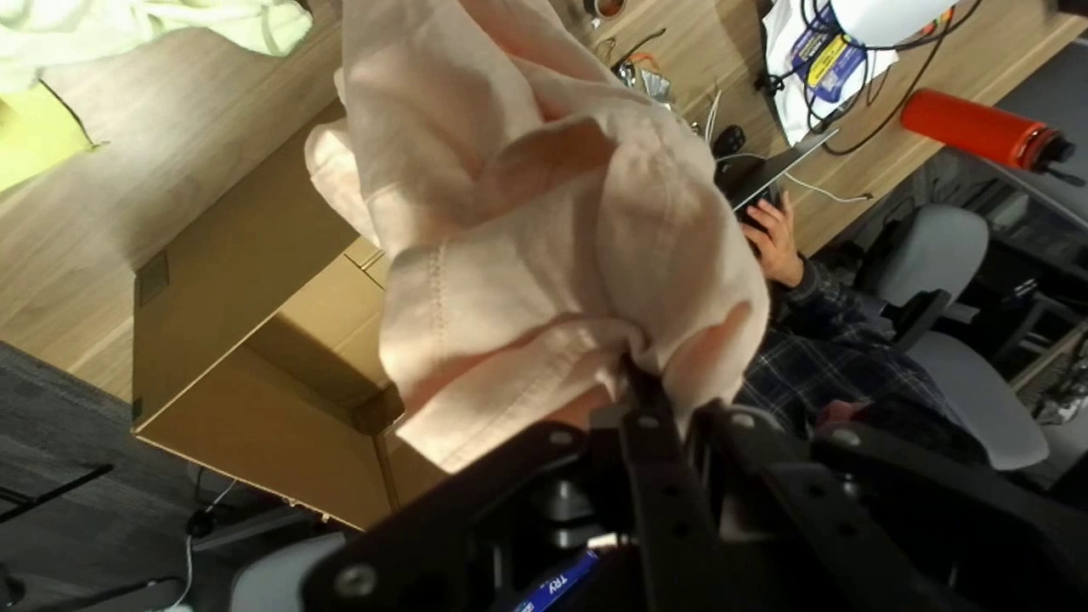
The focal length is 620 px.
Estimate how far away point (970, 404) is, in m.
1.795
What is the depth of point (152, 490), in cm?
168.3
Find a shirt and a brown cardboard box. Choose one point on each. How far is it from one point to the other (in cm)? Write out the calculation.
Shirt: at (829, 358), depth ~ 119.7 cm
Brown cardboard box: at (258, 376), depth ~ 74.2 cm
Difference in the image plane ~ 88.5 cm
Depth difference = 119.7 - 74.2 = 45.5 cm
Straight-line distance = sqrt(difference in the image plane**2 + depth difference**2) = sqrt(88.5**2 + 45.5**2) = 99.5 cm
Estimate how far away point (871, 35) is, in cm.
94.6
